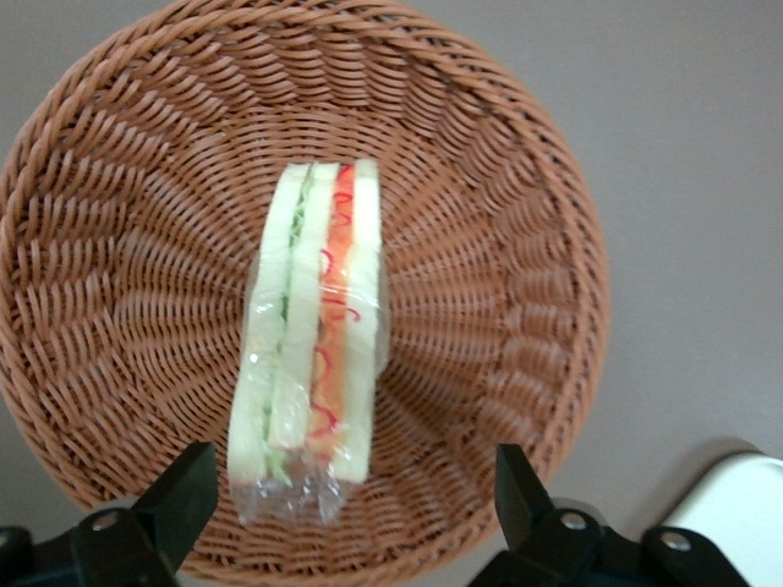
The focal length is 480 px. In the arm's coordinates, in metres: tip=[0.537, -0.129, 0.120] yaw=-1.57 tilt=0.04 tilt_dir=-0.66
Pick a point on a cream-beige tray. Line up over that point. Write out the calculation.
Cream-beige tray: at (740, 514)
Going straight down, the gripper lands at: (359, 451)
Gap right in the image: about 0.238 m
Gap up in the image: about -0.106 m
Image right, in the arm's axes = (cos(yaw), sin(yaw)) = (cos(-1.57), sin(-1.57)) = (0.001, -1.000)
Image up, in the arm's axes = (-sin(yaw), cos(yaw)) = (1.000, 0.001)
Move = gap right * image right + gap up * image up = 0.238 * (0.001, -1.000) + (-0.106) * (1.000, 0.001) = (-0.106, -0.238) m
Target = tip + move = (0.537, -0.129) + (-0.106, -0.238) = (0.431, -0.367) m
Length of the move = sqrt((-0.106)^2 + (-0.238)^2) = 0.261 m
Already lined up (within 0.02 m)? 0.261 >= 0.02, so no
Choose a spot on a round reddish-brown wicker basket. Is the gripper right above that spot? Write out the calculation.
Round reddish-brown wicker basket: at (122, 245)
Going straight down, the gripper lands at: (359, 451)
Gap right in the image: about -0.134 m
Gap up in the image: about 0.070 m
Image right, in the arm's axes = (cos(yaw), sin(yaw)) = (cos(-1.57), sin(-1.57)) = (0.001, -1.000)
Image up, in the arm's axes = (-sin(yaw), cos(yaw)) = (1.000, 0.001)
Move = gap right * image right + gap up * image up = -0.134 * (0.001, -1.000) + 0.070 * (1.000, 0.001) = (0.070, 0.134) m
Target = tip + move = (0.537, -0.129) + (0.070, 0.134) = (0.607, 0.005) m
Length of the move = sqrt(0.070^2 + 0.134^2) = 0.151 m
Lined up (within 0.02 m)? 0.151 >= 0.02, so no
